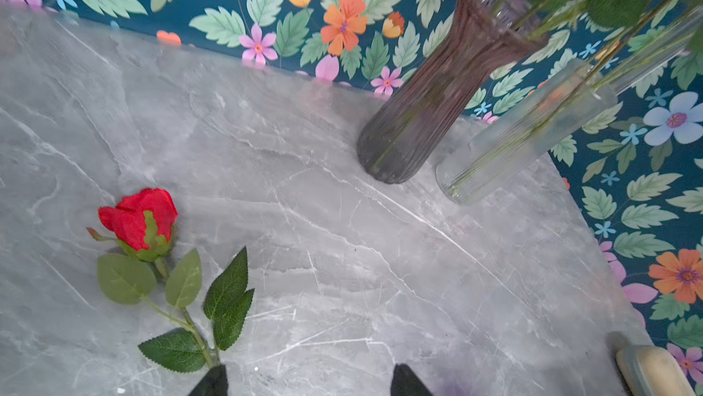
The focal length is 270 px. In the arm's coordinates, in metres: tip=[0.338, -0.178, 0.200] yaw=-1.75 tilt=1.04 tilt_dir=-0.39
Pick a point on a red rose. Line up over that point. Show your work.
Red rose: pixel (142, 221)
Where the gripper would land: (242, 393)
Gap right in the image ≈ -0.104 m
Gap up in the image ≈ 0.119 m
Image right, in the arm's axes = (cos(yaw), sin(yaw)) = (cos(-1.75), sin(-1.75)) = (-0.178, -0.984)
Image up, in the arm's axes = (-sin(yaw), cos(yaw)) = (0.984, -0.178)
Move = gap right × image right + gap up × image up = -0.104 × (-0.178, -0.984) + 0.119 × (0.984, -0.178) = (0.136, 0.081) m
Target = tip + move = (0.338, -0.178) + (0.136, 0.081) = (0.474, -0.097) m
Distance to move = √(0.136² + 0.081²) = 0.158 m
Already lined up (within 0.02 m)? 0.158 ≥ 0.02, so no
